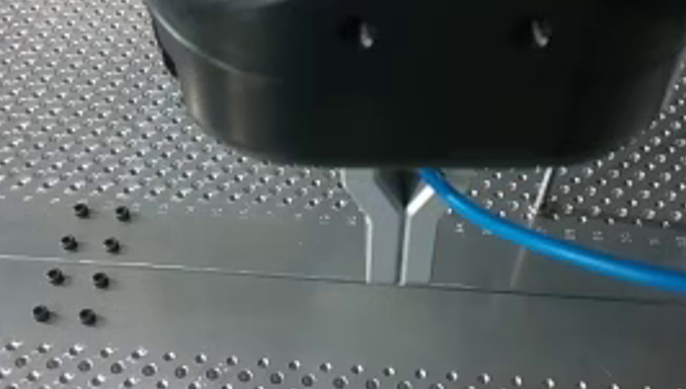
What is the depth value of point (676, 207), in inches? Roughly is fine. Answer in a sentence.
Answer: Looking through the camera, point (676, 207) is about 23 in away.
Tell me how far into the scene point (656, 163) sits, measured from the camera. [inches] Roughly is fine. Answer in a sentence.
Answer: Measured from the camera, point (656, 163) is 24 in away.
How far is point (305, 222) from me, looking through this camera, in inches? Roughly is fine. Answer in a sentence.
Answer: From the lens, point (305, 222) is about 23 in away.
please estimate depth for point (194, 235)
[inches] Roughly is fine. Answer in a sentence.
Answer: The distance between the lens and point (194, 235) is 22 in.
